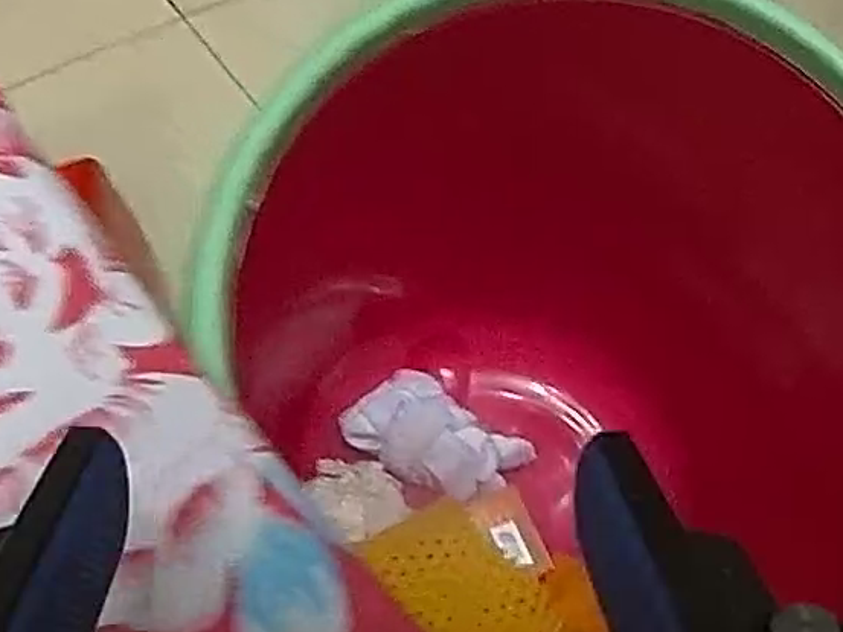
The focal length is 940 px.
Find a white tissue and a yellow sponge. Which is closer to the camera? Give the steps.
White tissue: at (412, 425), depth ≈ 43.5 cm
Yellow sponge: at (488, 619), depth ≈ 35.1 cm
Compare the depths: 35.1 < 43.5
Answer: yellow sponge
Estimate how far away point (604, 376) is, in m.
0.461
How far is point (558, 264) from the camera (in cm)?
42.3
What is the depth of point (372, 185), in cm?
33.9
